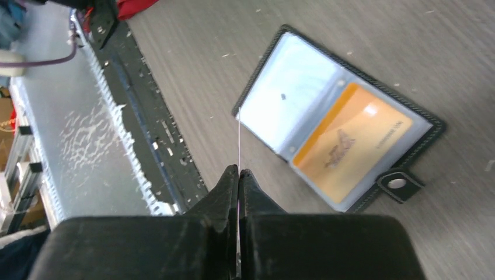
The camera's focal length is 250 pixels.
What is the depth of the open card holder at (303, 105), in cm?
20.5
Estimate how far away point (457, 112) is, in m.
0.169
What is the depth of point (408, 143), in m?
0.178
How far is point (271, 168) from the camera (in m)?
0.258
